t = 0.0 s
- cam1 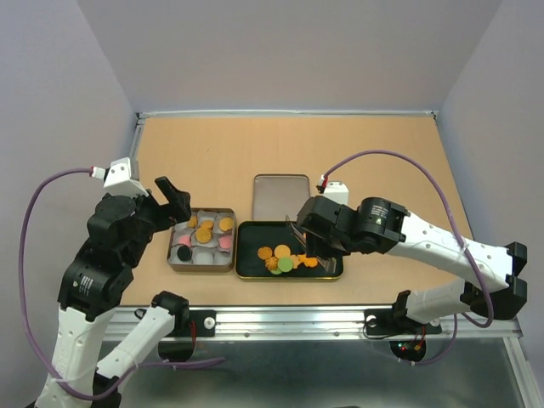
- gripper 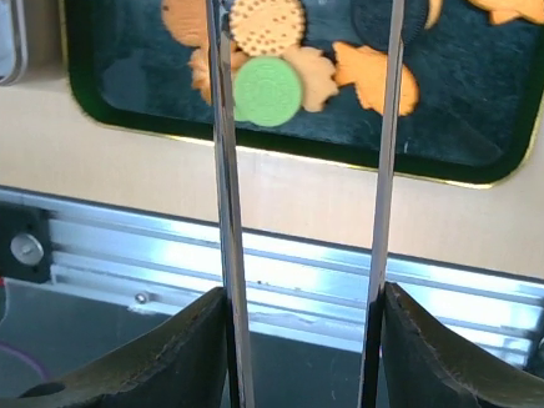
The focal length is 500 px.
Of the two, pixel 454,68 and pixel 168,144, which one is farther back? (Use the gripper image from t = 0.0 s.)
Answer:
pixel 168,144
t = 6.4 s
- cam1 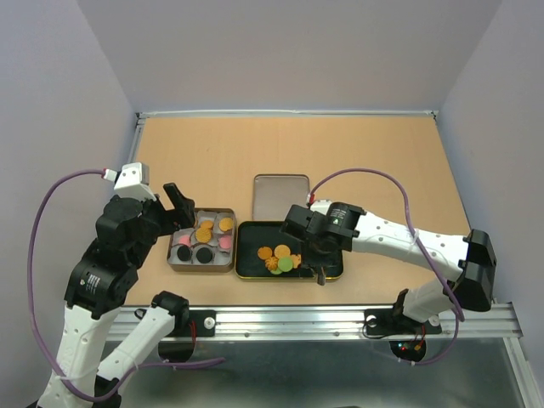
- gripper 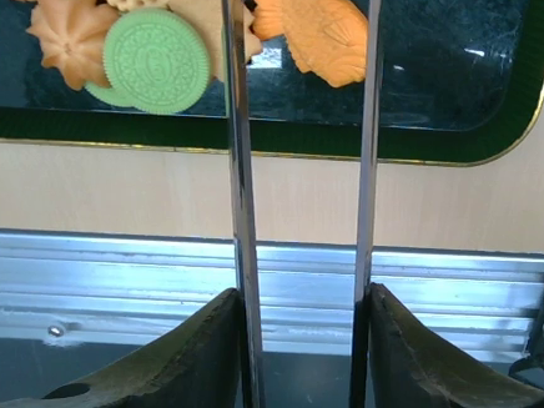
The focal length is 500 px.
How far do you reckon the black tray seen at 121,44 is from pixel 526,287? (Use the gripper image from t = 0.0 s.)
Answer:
13.1 inches
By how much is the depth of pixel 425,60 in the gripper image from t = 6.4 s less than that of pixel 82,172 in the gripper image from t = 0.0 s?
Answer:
7.1 inches
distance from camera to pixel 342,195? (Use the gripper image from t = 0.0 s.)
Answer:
13.8 inches
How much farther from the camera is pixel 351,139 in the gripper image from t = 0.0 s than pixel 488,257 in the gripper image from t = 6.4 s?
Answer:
2.3 inches
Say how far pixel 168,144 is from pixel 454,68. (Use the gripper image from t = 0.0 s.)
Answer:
8.2 inches
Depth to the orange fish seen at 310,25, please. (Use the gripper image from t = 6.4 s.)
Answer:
8.1 inches
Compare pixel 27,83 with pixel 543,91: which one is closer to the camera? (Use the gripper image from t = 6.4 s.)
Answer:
pixel 543,91
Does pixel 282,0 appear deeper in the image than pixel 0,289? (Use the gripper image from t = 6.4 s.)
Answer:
no
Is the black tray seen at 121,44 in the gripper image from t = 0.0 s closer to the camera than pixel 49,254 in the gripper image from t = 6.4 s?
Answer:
no
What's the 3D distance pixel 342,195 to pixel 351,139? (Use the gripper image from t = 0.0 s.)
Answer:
1.6 inches
